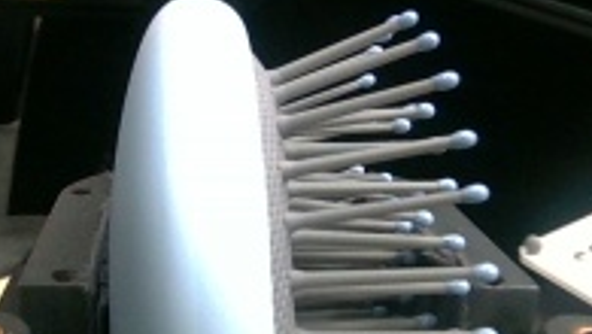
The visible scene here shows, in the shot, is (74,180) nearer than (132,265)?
No

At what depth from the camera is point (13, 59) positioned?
221.0 cm

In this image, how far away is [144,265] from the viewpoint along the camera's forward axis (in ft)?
0.220

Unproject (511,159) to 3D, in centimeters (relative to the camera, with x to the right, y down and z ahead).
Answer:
(39.3, -1.3, 130.8)

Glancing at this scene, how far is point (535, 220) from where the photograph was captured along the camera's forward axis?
1.313 m

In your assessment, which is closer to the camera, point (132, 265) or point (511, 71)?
point (132, 265)

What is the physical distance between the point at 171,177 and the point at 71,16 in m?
1.392

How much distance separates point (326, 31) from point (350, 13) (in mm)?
63

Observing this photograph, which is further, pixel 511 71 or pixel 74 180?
pixel 74 180

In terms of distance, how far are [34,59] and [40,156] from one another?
254 millimetres

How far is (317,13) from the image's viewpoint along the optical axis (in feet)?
4.637

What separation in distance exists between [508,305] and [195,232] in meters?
0.040

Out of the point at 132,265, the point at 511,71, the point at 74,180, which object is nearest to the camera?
the point at 132,265

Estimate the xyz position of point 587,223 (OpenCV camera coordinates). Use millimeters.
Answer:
(107, 21, 267)

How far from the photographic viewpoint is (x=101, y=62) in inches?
59.79

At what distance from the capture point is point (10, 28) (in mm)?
2127

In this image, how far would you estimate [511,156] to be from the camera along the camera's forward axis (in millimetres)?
1307

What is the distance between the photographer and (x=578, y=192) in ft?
4.188

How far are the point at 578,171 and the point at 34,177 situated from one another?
121.3 cm

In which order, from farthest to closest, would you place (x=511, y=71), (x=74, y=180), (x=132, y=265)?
(x=74, y=180), (x=511, y=71), (x=132, y=265)

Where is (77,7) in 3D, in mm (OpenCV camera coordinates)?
(-461, -337, 1344)

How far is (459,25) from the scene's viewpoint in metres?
1.295

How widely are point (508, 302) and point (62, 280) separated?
5.3 cm
